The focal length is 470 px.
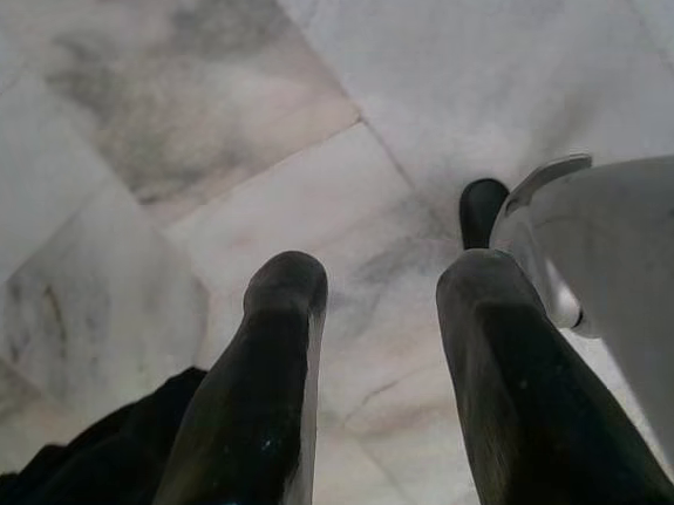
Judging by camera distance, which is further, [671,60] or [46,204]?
[46,204]

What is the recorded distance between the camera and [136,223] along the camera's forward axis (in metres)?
0.615

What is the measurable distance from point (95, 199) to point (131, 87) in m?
0.151

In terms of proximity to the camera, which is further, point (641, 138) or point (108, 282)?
point (108, 282)

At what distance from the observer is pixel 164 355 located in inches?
25.47

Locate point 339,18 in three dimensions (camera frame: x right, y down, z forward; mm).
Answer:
(3, -273, 551)

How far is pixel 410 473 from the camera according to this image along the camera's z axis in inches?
25.31

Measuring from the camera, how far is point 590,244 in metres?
0.182

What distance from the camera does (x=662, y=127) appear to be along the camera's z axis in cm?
53.5

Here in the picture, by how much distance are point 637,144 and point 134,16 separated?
2.021 ft

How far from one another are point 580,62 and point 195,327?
57.7cm

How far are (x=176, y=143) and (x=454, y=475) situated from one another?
0.574 meters

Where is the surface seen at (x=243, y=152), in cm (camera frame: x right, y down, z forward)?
(-11.5, -12.2, 58.7)

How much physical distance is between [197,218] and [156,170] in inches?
3.10

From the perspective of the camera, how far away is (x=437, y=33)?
1.781 feet

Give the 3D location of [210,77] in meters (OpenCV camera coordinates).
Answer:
(-0.153, -0.211, 0.575)

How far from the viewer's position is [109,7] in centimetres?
57.2

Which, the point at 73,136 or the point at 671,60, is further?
the point at 73,136

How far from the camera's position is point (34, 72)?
594 millimetres

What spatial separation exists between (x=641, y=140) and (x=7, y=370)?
0.894 m

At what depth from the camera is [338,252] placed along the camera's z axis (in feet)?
1.970
